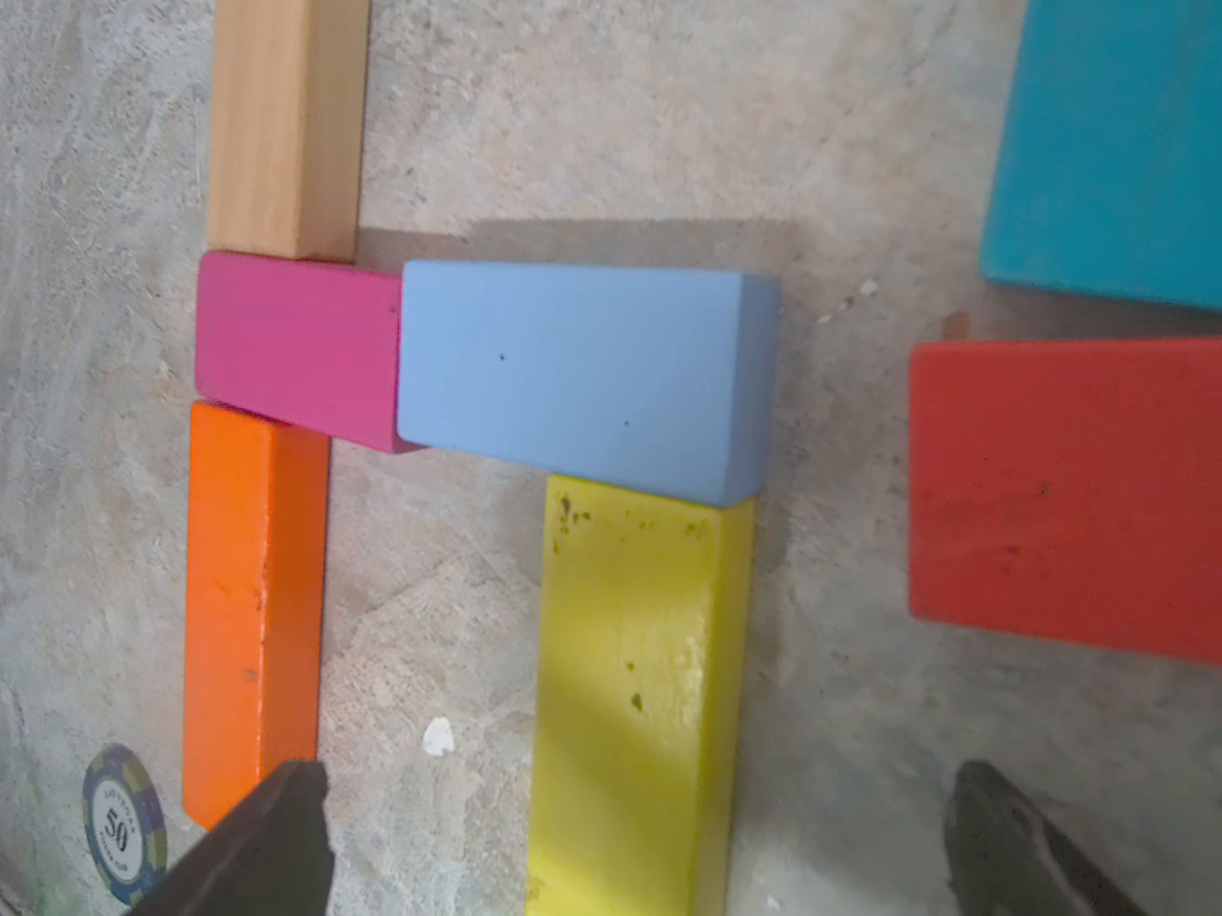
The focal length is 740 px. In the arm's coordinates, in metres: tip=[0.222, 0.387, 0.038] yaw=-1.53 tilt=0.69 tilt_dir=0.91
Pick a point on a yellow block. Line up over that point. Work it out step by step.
Yellow block: pixel (634, 722)
Where the gripper would land: (669, 758)
Gap right in the image ≈ -0.006 m
Gap up in the image ≈ 0.003 m
Image right, in the arm's axes = (cos(yaw), sin(yaw)) = (cos(-1.53), sin(-1.53)) = (0.041, -0.999)
Image up, in the arm's axes = (-sin(yaw), cos(yaw)) = (0.999, 0.041)
Move = gap right × image right + gap up × image up = -0.006 × (0.041, -0.999) + 0.003 × (0.999, 0.041) = (0.003, 0.006) m
New position = tip + move = (0.222, 0.387) + (0.003, 0.006) = (0.225, 0.393) m
Distance to move = √(0.003² + 0.006²) = 0.007 m
Already lined up (within 0.02 m)? 0.007 < 0.02, so yes
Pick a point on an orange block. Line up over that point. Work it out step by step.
Orange block: pixel (254, 596)
Where the gripper would land: (669, 758)
Gap right in the image ≈ -0.094 m
Gap up in the image ≈ 0.006 m
Image right, in the arm's axes = (cos(yaw), sin(yaw)) = (cos(-1.53), sin(-1.53)) = (0.041, -0.999)
Image up, in the arm's axes = (-sin(yaw), cos(yaw)) = (0.999, 0.041)
Move = gap right × image right + gap up × image up = -0.094 × (0.041, -0.999) + 0.006 × (0.999, 0.041) = (0.002, 0.094) m
New position = tip + move = (0.222, 0.387) + (0.002, 0.094) = (0.224, 0.481) m
Distance to move = √(0.002² + 0.094²) = 0.094 m
Already lined up (within 0.02 m)? 0.094 ≥ 0.02, so no
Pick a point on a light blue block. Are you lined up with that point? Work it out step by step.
Light blue block: pixel (581, 378)
Where the gripper would land: (669, 758)
Gap right in the image ≈ -0.013 m
Gap up in the image ≈ 0.050 m
Image right, in the arm's axes = (cos(yaw), sin(yaw)) = (cos(-1.53), sin(-1.53)) = (0.041, -0.999)
Image up, in the arm's axes = (-sin(yaw), cos(yaw)) = (0.999, 0.041)
Move = gap right × image right + gap up × image up = -0.013 × (0.041, -0.999) + 0.050 × (0.999, 0.041) = (0.049, 0.015) m
New position = tip + move = (0.222, 0.387) + (0.049, 0.015) = (0.271, 0.402) m
Distance to move = √(0.049² + 0.015²) = 0.051 m
Lined up (within 0.02 m)? 0.051 ≥ 0.02, so no
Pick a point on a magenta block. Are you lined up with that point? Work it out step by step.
Magenta block: pixel (295, 345)
Where the gripper would land: (669, 758)
Gap right in the image ≈ -0.079 m
Gap up in the image ≈ 0.053 m
Image right, in the arm's axes = (cos(yaw), sin(yaw)) = (cos(-1.53), sin(-1.53)) = (0.041, -0.999)
Image up, in the arm's axes = (-sin(yaw), cos(yaw)) = (0.999, 0.041)
Move = gap right × image right + gap up × image up = -0.079 × (0.041, -0.999) + 0.053 × (0.999, 0.041) = (0.050, 0.081) m
New position = tip + move = (0.222, 0.387) + (0.050, 0.081) = (0.272, 0.468) m
Distance to move = √(0.050² + 0.081²) = 0.095 m
Lined up (within 0.02 m)? 0.095 ≥ 0.02, so no
